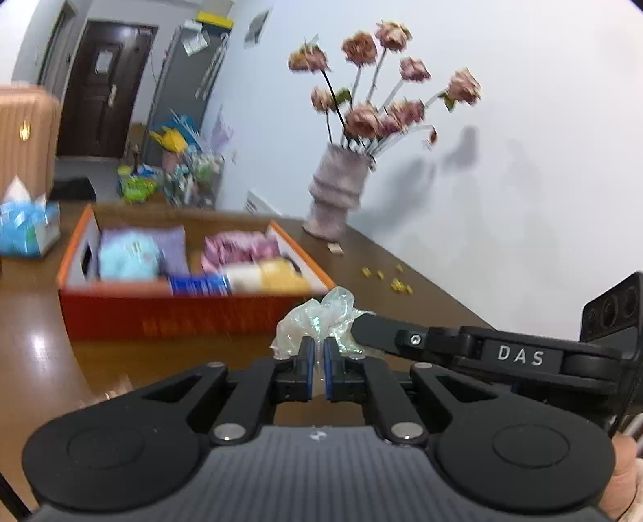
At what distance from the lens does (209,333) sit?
0.323m

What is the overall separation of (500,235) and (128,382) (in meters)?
0.750

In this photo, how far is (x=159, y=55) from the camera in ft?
10.456

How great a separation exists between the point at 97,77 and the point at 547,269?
503.7 cm

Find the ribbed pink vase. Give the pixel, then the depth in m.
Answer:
[337, 196], 0.742 m

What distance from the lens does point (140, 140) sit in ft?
10.906

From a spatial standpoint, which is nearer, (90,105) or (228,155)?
(228,155)

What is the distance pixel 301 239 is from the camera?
0.747 m

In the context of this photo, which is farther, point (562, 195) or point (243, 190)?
point (243, 190)

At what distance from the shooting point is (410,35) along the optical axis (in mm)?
501

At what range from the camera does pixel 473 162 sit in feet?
2.228

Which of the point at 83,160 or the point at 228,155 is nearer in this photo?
the point at 228,155

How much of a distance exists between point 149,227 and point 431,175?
0.702 m

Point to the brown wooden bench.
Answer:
[36,363]

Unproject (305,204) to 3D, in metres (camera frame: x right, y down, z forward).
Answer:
(-0.068, -0.242, 1.284)

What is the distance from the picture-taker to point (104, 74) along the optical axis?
285.9 centimetres

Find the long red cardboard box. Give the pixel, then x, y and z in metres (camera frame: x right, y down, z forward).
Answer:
(178, 318), at (-0.148, 0.059, 0.288)

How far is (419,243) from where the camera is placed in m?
0.823

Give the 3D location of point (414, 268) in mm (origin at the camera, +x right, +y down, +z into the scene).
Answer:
(262, 22, 834)

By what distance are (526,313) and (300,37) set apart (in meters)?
1.655
